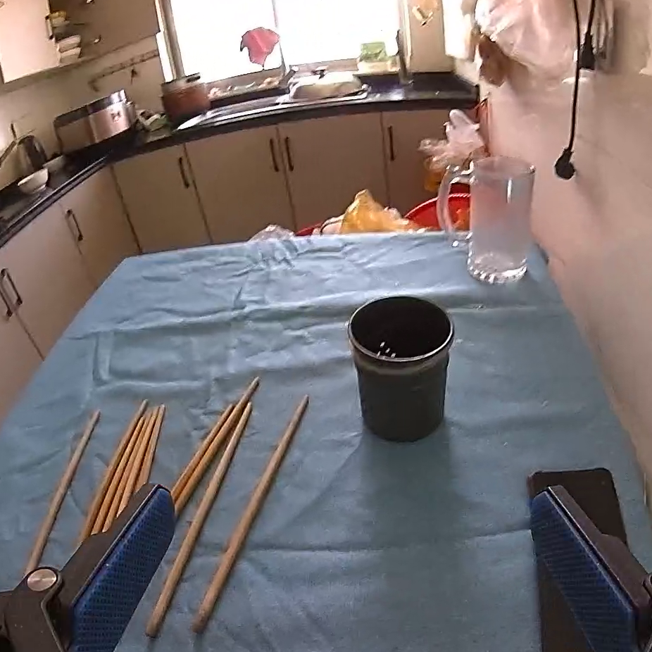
1. Using depth, how far is the black phone at (x=565, y=650) from the dark round utensil cup at (x=401, y=338)?
(1) 129 mm (2) 279 mm
(2) 279 mm
2. How wide is the dark round utensil cup at (x=401, y=338) from the gripper's point of view?
(1) 45 mm (2) 67 mm
(2) 67 mm
3. How long is the dark round utensil cup at (x=401, y=338), measured along its longest visible side?
(1) 121 mm (2) 232 mm
(1) 121 mm
4. Depth estimate for the dark round utensil cup at (x=401, y=338), please.
(1) 367 mm (2) 186 mm
(1) 367 mm
